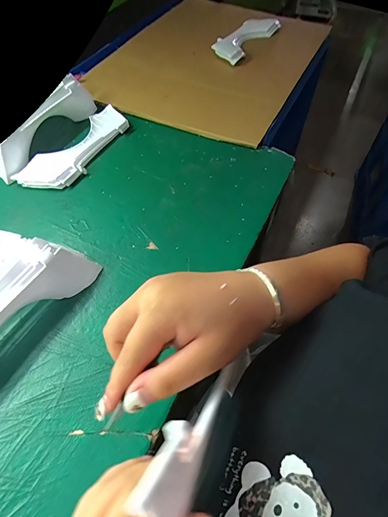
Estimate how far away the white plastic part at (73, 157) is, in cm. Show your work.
Endpoints: (24, 187), (124, 117)
True span: about 22.8 cm
Apparent span = sqrt((124 - 24)^2 + (187 - 117)^2) = 122 px
Focal length: about 330 px
Depth = focal length * true span / apparent span = 330 * 22.8 / 122 = 61.7 cm
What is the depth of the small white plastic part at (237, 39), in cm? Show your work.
Endpoints: (223, 59), (274, 18)
True span: about 16.8 cm
Apparent span = sqrt((274 - 223)^2 + (59 - 18)^2) = 65 px
Depth = focal length * true span / apparent span = 330 * 16.8 / 65 = 85.3 cm
